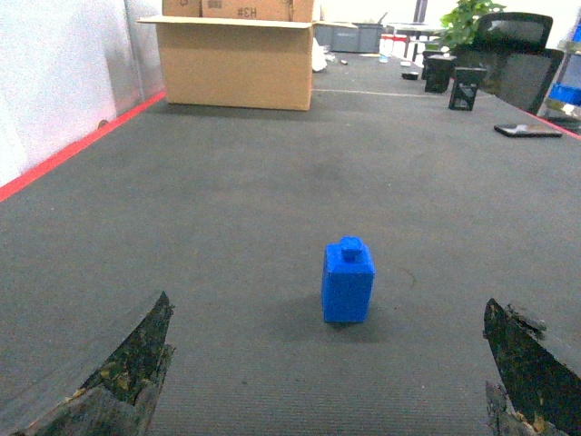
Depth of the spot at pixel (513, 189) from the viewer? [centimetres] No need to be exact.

72

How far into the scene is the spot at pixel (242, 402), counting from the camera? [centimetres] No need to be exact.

31

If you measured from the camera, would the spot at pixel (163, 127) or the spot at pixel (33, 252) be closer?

spot at pixel (33, 252)

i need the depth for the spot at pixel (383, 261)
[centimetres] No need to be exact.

49

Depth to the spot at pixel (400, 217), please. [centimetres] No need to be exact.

60

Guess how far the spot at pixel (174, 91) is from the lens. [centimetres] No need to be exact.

115

